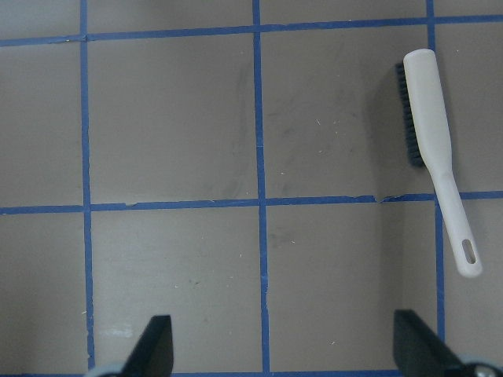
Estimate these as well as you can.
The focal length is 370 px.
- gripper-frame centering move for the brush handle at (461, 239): right: 220 mm, down: 24 mm
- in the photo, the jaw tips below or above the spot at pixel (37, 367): above
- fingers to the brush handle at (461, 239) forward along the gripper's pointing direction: 249 mm
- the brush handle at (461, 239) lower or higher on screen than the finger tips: higher
